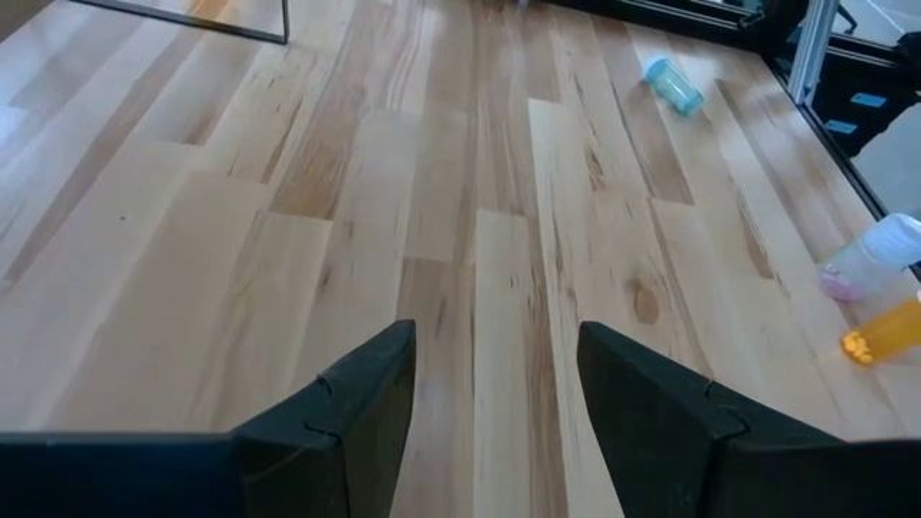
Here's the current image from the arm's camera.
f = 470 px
Q1. Starting at the middle of the photo, does the path to the white bottle seen at x=868, y=264 head towards or away from the left border?
A1. Away from.

Q2. Suppose a fan blew on the orange bottle seen at x=881, y=338 from the side that faces away from the centre of the picture. Which way would it get pushed, left or right?
A2. Left.

Q3. If the orange bottle seen at x=881, y=338 were removed, would the number of items to the left of the gripper, from the camera's view, go down?
A3. No.

Q4. Would you agree or disagree with calling it a mistake to say the white bottle seen at x=868, y=264 is right of the gripper from the camera's view?
A4. Disagree.

